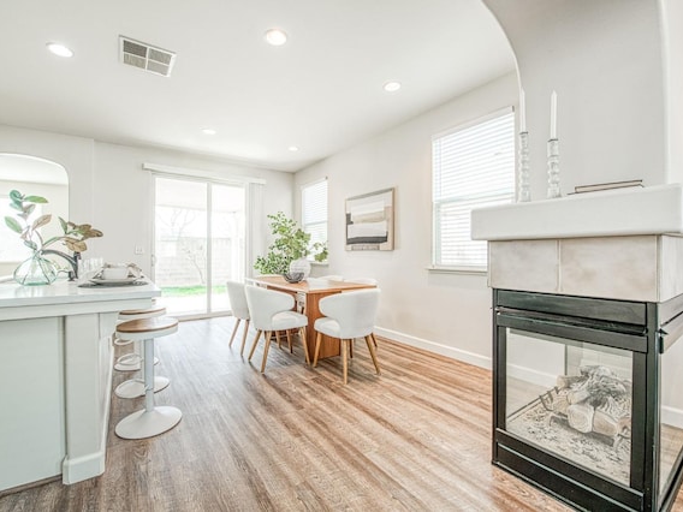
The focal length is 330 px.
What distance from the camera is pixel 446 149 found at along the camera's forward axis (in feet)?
11.8

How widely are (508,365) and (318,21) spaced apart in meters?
2.46

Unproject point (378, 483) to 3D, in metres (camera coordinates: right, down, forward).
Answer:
(0.17, 1.11, 1.62)

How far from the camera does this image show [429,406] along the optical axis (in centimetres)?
243

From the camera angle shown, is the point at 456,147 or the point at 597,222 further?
the point at 456,147

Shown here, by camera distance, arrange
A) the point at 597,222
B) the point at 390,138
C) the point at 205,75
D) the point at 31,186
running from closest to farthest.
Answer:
the point at 597,222 → the point at 205,75 → the point at 390,138 → the point at 31,186

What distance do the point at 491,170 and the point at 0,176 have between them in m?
9.34

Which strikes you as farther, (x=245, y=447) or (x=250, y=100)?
(x=250, y=100)

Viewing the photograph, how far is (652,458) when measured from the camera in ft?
4.23

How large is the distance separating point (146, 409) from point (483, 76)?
3.82 metres

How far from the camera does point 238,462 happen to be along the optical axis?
1.76 metres

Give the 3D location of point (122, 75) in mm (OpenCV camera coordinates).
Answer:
(-2005, -1648, 2917)

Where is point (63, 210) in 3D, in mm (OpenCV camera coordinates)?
(-6865, -1107, 7801)

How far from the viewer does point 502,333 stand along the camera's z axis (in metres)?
1.68

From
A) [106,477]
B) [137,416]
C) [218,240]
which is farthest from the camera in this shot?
[218,240]

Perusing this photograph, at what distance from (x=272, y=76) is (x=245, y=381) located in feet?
9.02

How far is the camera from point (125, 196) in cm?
483

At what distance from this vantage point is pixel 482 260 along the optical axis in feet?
10.7

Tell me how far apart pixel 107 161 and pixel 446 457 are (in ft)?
18.1

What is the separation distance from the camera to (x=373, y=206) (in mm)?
4494

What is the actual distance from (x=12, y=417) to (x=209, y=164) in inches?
188

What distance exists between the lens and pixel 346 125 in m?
4.18

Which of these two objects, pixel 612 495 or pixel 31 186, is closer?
pixel 612 495
